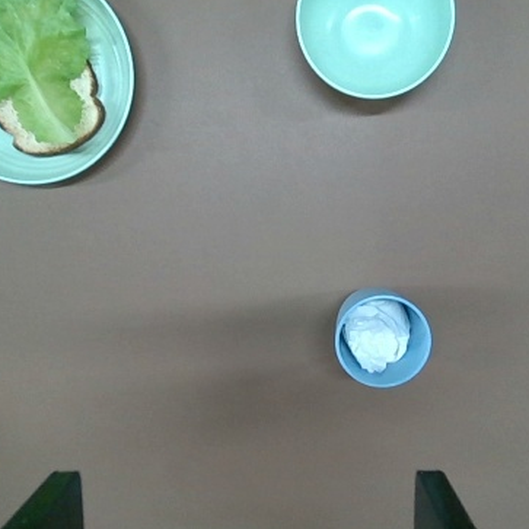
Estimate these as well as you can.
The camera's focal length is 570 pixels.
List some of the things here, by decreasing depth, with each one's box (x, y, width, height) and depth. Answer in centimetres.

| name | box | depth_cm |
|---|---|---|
| white crumpled paper | [342, 300, 68, 73] | 50.4 |
| blue cup | [334, 289, 99, 99] | 49.0 |

